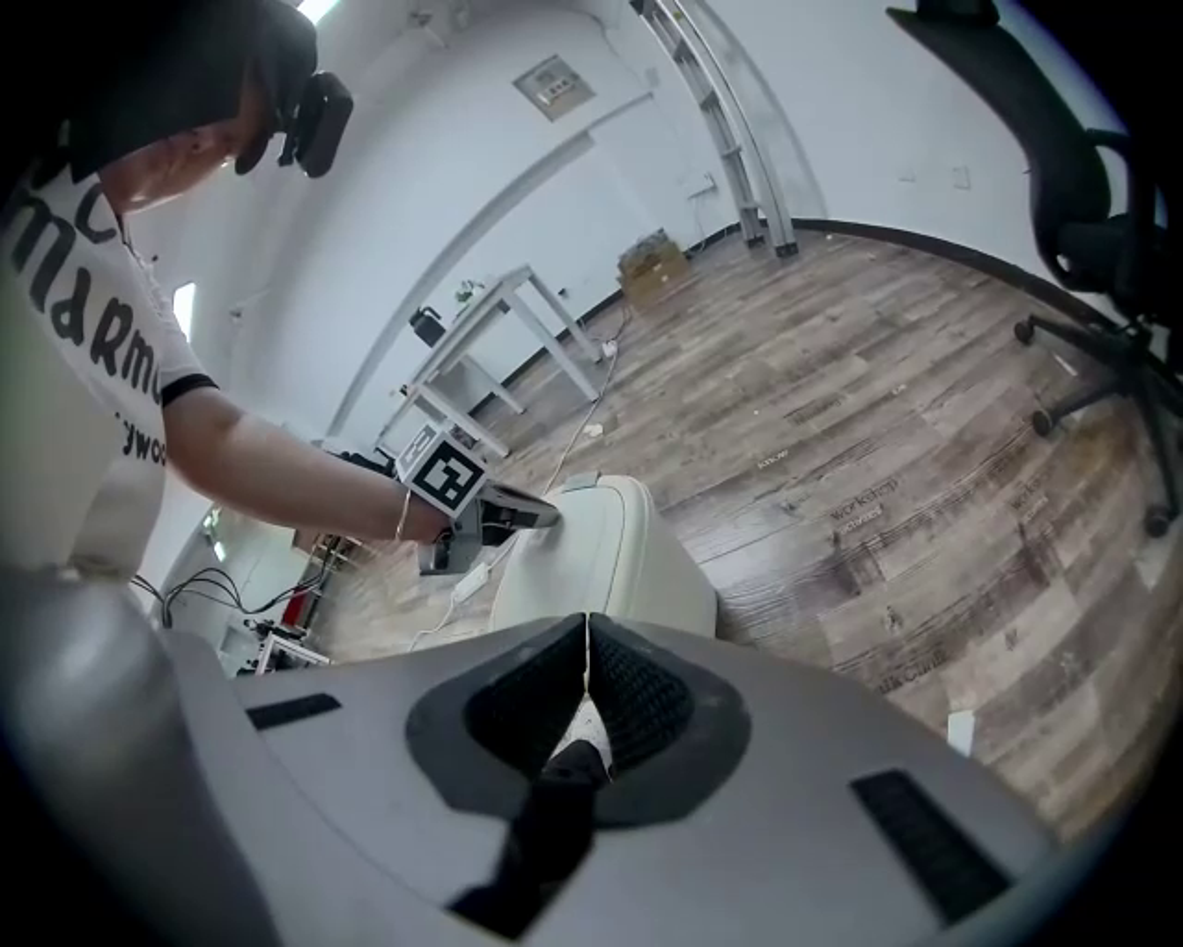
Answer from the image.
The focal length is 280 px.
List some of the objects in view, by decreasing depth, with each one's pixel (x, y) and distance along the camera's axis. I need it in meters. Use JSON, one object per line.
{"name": "cardboard box", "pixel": [647, 285], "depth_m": 2.107}
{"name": "black object", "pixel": [426, 322], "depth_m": 1.283}
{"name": "white power strip", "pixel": [479, 576], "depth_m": 1.165}
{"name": "white table", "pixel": [500, 296], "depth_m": 1.081}
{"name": "white plastic bin", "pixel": [612, 553], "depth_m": 0.310}

